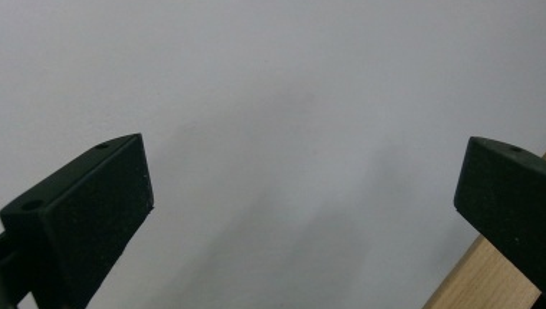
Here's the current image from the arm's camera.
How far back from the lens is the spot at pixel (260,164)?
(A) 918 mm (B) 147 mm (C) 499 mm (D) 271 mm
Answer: (B)
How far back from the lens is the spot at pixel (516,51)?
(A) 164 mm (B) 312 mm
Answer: (A)
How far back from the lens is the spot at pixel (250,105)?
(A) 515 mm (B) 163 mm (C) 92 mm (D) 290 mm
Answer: (B)
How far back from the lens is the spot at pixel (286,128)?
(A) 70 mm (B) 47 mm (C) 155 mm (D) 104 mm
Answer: (C)
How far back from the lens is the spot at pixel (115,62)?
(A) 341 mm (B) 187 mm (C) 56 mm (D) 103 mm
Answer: (B)
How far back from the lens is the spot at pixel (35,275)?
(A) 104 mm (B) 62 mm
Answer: (B)
